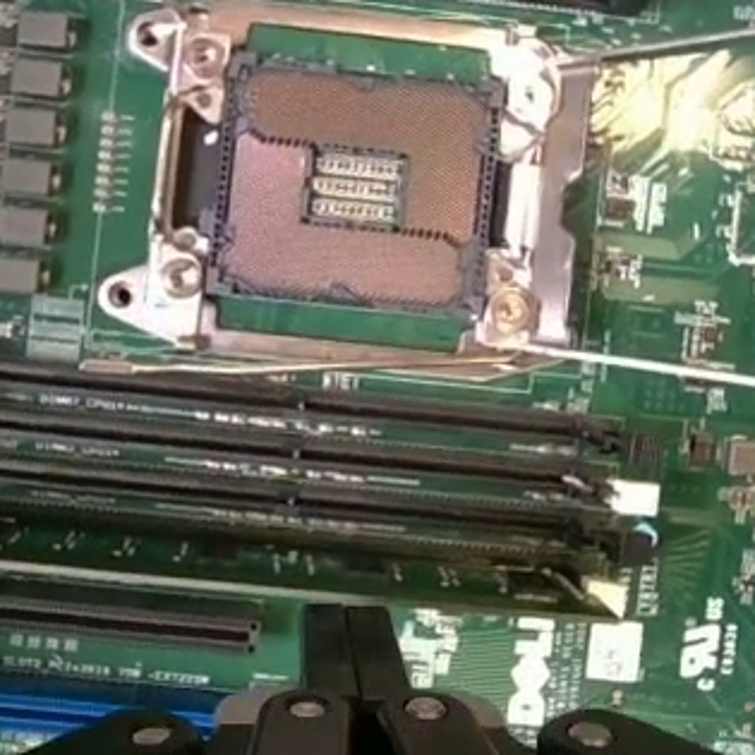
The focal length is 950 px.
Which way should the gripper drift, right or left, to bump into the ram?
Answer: left
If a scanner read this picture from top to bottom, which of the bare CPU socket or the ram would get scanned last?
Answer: the ram
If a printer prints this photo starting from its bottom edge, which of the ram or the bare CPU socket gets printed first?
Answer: the ram
